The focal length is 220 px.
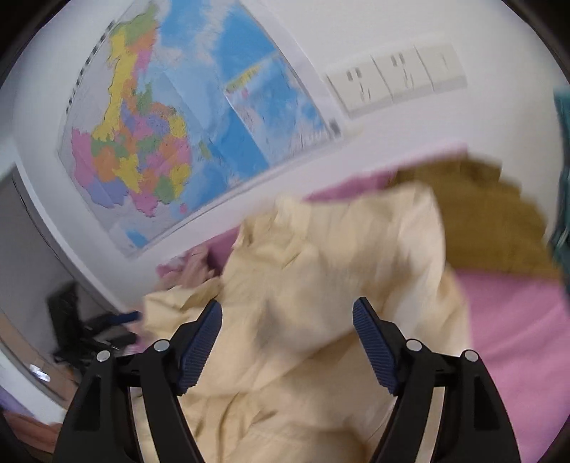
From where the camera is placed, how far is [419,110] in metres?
0.26

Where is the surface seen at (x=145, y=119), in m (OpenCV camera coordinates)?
(-0.325, -0.293, 0.369)

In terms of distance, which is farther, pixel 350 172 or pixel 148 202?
pixel 148 202

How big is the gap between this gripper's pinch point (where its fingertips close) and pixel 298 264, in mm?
166

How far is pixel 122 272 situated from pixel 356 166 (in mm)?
1074

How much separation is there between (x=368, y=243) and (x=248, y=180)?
29.5 centimetres

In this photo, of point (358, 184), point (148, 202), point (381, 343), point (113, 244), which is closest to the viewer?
point (381, 343)

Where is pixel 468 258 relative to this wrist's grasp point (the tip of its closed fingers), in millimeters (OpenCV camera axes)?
(191, -23, 42)

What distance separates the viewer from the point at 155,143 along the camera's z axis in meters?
0.41

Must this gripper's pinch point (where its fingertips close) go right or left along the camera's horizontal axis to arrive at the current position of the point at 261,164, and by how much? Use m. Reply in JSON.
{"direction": "left", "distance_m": 0.047}

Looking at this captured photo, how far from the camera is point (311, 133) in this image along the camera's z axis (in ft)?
1.13

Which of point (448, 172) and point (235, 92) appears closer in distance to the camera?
point (448, 172)

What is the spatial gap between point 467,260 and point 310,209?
214 millimetres

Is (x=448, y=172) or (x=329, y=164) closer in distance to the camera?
(x=448, y=172)

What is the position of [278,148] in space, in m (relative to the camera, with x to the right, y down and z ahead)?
(-0.013, -0.179, 0.377)

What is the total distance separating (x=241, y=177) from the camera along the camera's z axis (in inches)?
16.93

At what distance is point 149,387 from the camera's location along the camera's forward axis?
48 mm

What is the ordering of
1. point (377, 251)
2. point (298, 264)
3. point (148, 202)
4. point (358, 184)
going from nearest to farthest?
point (377, 251)
point (298, 264)
point (358, 184)
point (148, 202)

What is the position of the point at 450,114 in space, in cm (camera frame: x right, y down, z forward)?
(28.2, -22.5, 24.6)

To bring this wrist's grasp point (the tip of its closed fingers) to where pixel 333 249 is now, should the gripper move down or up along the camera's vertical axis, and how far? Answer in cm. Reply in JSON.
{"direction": "up", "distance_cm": 3.3}

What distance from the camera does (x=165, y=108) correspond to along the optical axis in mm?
350

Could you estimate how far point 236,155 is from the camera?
0.40 meters

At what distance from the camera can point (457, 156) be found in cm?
26.5

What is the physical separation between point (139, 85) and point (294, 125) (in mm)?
378

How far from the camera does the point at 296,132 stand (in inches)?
13.79

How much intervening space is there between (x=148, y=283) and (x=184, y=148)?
67.2cm

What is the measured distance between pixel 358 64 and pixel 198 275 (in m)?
0.53
